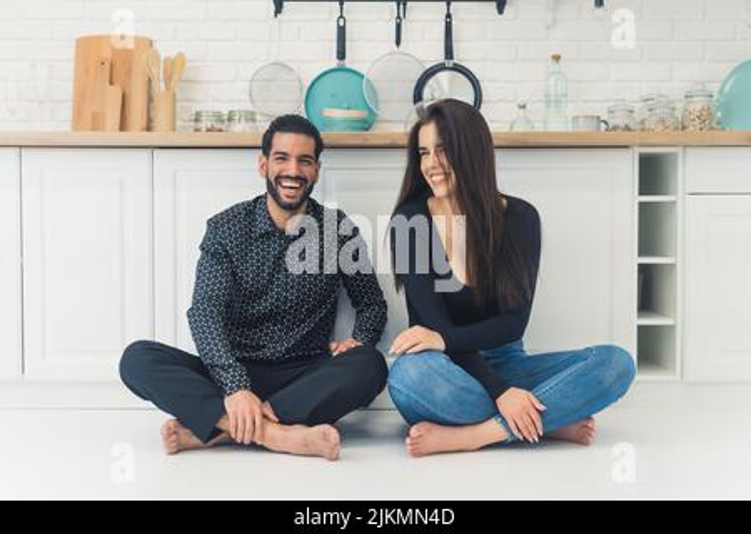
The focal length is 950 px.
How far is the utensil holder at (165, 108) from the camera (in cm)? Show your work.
Edge pixels: (163, 90), (163, 132)
Actual size ≈ 15.0 cm
Apparent size = 132 - 90 = 42 px
Distance from the camera = focal length * actual size / apparent size = 950 * 15.0 / 42 = 339.3 cm
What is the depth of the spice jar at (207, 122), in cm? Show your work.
Edge pixels: (192, 121), (226, 121)
Actual size ≈ 11.7 cm
Apparent size = 226 - 192 = 34 px
Distance from the camera = focal length * actual size / apparent size = 950 * 11.7 / 34 = 326.9 cm
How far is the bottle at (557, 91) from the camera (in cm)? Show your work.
Edge pixels: (556, 53), (556, 130)
Actual size ≈ 28.5 cm
Apparent size = 130 - 53 = 77 px
Distance from the camera = focal length * actual size / apparent size = 950 * 28.5 / 77 = 351.6 cm
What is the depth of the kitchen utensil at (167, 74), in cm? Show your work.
Edge pixels: (168, 56), (166, 89)
Actual size ≈ 11.9 cm
Apparent size = sqrt((168 - 166)^2 + (89 - 56)^2) = 33 px
Distance from the camera = focal length * actual size / apparent size = 950 * 11.9 / 33 = 342.6 cm
